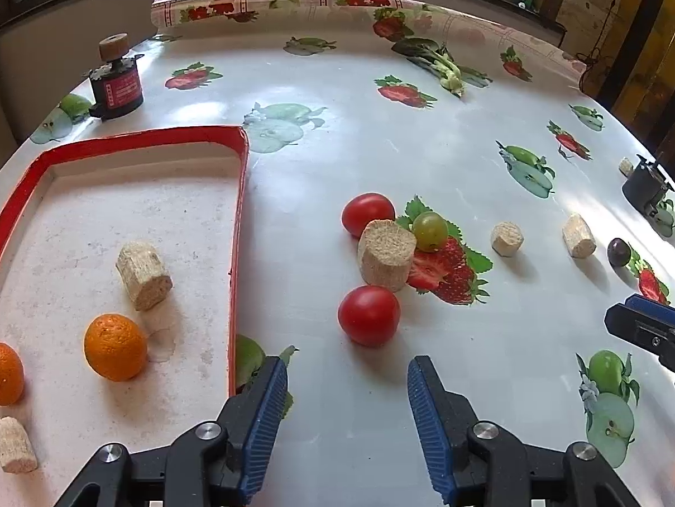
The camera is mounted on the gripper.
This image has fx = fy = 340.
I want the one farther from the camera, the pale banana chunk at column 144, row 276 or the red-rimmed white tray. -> red-rimmed white tray
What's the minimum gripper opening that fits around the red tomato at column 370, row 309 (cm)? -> 3.2
